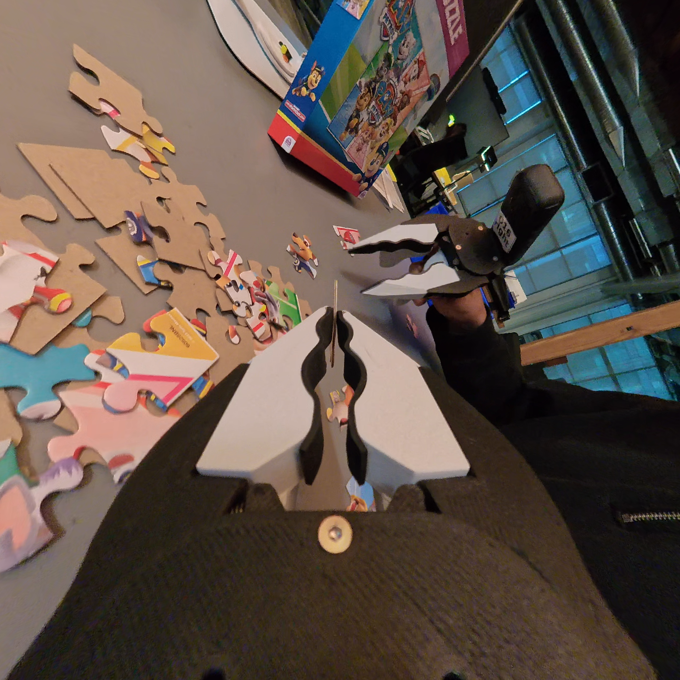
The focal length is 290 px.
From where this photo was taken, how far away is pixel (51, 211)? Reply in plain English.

The distance between the lens and pixel (51, 211) is 0.122 metres.

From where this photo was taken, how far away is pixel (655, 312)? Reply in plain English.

The distance between the lens and pixel (655, 312) is 2.242 metres.

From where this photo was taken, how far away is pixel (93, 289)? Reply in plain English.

The distance between the lens and pixel (93, 289) is 0.122 metres.

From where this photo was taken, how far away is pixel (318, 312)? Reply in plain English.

The distance between the lens and pixel (318, 312) is 0.126 metres.

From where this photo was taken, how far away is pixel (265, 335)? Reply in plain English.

The distance between the lens and pixel (265, 335) is 0.199 metres.

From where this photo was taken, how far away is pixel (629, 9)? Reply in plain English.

The distance between the lens and pixel (629, 9) is 3.254 metres.

